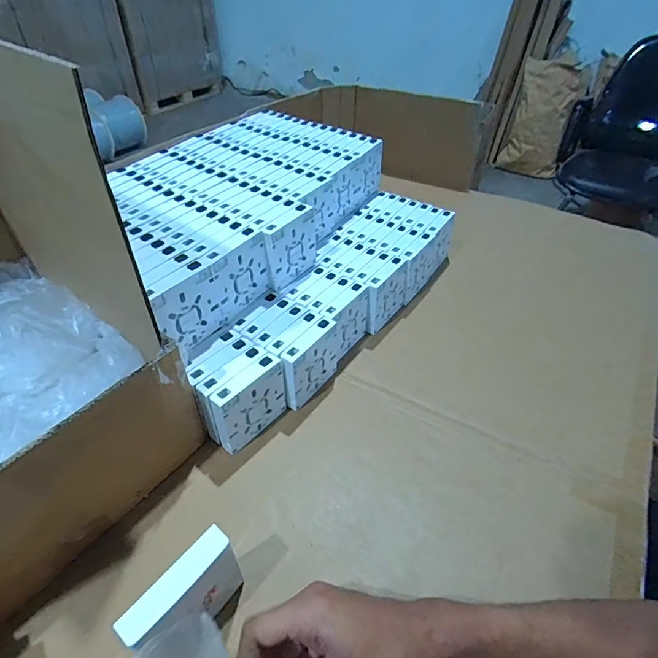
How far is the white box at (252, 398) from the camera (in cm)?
47.3
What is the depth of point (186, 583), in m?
0.32
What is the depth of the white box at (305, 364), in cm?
52.0
